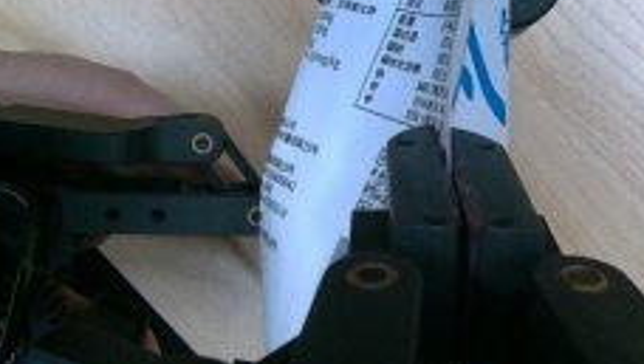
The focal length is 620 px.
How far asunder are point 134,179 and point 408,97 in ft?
0.253

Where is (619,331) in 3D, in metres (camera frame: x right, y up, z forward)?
(0.031, -0.016, 0.061)

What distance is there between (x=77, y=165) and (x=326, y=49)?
0.071m

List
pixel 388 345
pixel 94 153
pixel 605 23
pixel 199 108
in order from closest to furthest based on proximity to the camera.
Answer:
pixel 388 345 → pixel 94 153 → pixel 605 23 → pixel 199 108

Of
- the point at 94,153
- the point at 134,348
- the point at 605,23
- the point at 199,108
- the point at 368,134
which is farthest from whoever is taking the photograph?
the point at 199,108

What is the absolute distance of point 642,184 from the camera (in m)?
0.240

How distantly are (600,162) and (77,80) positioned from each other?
0.194 metres

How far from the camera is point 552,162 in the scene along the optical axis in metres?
0.245

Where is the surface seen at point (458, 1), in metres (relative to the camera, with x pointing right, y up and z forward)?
(0.027, 0.035, 0.116)

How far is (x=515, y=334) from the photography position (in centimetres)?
7.9

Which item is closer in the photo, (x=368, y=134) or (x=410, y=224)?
(x=410, y=224)

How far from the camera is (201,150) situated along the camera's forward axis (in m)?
0.153

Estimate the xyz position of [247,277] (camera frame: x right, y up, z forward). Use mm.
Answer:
(-31, -41, 270)

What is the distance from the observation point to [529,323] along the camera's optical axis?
0.073 metres

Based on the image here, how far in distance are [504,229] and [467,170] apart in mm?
18

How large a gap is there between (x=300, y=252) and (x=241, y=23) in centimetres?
16.2

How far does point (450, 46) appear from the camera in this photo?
117 mm

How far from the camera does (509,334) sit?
0.263 ft

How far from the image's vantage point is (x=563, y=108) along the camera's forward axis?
243 millimetres

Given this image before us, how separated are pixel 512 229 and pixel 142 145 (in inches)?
3.89

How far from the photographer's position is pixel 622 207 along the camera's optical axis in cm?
24.2

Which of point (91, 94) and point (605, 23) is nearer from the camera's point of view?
point (91, 94)

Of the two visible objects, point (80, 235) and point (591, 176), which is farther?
point (591, 176)
